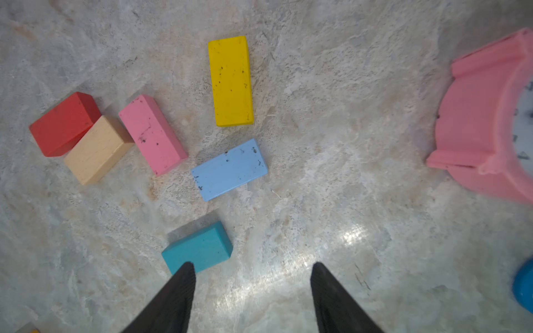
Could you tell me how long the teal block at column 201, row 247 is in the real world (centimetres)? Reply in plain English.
The estimated length of the teal block at column 201, row 247 is 6 cm.
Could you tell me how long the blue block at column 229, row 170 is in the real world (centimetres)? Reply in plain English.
The estimated length of the blue block at column 229, row 170 is 6 cm.
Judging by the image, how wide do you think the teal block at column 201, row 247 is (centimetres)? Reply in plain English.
The width across the teal block at column 201, row 247 works out to 3 cm.
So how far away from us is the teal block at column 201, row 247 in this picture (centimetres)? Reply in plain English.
The image puts the teal block at column 201, row 247 at a depth of 17 cm.
